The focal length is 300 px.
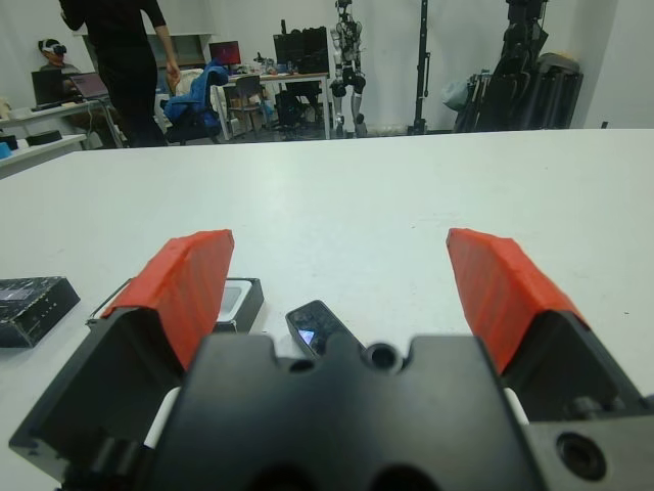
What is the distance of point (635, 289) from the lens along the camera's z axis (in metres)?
0.215

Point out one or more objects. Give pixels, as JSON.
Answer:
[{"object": "person", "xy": [128, 61]}]

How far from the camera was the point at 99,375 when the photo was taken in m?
0.062

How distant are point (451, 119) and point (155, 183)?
10.626 feet

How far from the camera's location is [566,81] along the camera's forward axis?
228.7 centimetres

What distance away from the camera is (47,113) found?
1.996m

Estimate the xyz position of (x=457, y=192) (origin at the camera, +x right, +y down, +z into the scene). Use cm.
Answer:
(14.9, -8.9, 37.7)

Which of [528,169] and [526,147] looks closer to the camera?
[528,169]

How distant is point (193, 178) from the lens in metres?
0.492

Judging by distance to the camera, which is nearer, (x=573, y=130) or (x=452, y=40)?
(x=573, y=130)

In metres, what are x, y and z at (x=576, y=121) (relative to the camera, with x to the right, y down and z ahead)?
(1.884, -1.131, 2.365)

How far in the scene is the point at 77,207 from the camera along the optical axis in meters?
0.428

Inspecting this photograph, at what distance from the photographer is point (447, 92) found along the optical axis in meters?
2.813

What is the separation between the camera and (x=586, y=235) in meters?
0.277

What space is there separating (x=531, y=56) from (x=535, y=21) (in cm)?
17.8

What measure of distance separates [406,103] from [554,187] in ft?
10.422

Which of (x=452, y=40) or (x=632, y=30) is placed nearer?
(x=632, y=30)

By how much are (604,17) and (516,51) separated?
111.8cm
